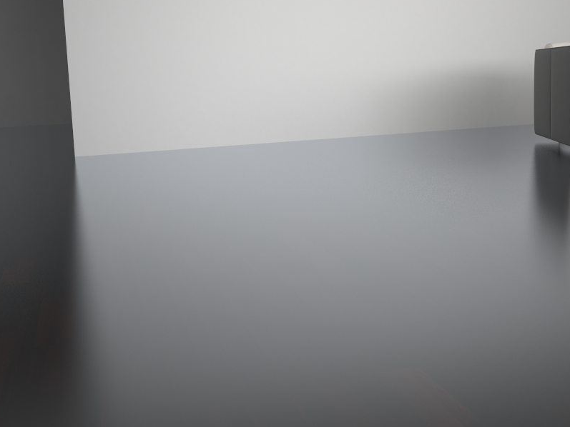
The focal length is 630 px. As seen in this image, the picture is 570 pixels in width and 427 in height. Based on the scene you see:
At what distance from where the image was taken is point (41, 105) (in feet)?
26.9

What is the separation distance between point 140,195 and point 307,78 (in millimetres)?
2457

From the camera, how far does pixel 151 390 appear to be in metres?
1.16

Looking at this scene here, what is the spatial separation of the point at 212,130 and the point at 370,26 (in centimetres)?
159

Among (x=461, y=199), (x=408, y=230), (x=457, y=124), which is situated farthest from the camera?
(x=457, y=124)

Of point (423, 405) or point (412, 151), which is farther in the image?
point (412, 151)

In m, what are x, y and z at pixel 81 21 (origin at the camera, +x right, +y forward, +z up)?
(-1.48, 4.47, 1.40)

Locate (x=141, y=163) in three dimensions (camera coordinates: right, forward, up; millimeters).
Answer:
(-948, 4165, 335)

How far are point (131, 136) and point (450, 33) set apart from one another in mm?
2883

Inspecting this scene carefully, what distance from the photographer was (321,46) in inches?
199

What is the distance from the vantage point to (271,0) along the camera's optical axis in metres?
4.86

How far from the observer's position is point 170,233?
89.7 inches

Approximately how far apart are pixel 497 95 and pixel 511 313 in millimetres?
4650

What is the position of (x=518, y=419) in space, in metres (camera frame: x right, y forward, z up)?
(0.37, 1.02, -0.32)

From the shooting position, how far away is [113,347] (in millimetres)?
1347

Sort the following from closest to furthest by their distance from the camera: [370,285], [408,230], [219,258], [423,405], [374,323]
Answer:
[423,405] → [374,323] → [370,285] → [219,258] → [408,230]

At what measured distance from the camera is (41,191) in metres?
3.25

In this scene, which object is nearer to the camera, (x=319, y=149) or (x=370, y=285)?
(x=370, y=285)

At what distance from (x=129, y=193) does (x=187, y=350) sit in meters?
1.88

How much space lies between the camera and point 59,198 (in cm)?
304

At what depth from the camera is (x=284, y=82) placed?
5030mm

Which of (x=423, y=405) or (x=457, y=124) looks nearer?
(x=423, y=405)

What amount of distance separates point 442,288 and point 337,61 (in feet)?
12.5
